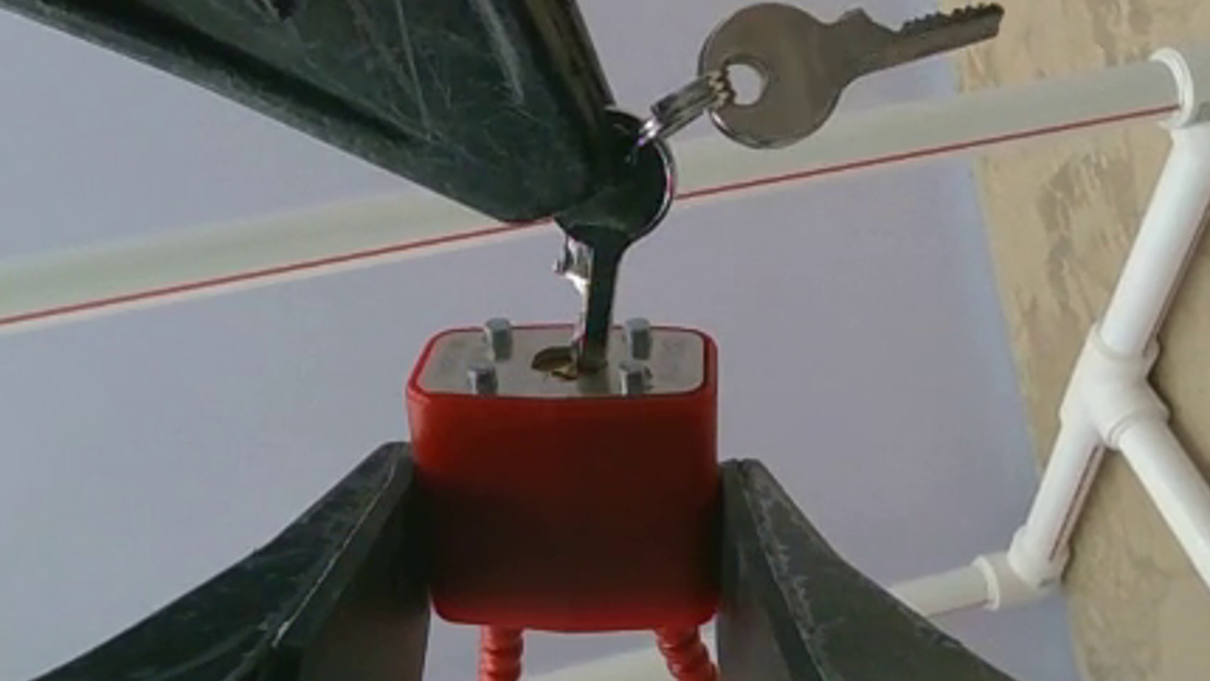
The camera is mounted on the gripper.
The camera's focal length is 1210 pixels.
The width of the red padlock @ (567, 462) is 1.2 in.
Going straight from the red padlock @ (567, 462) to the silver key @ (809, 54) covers 1.9 in.
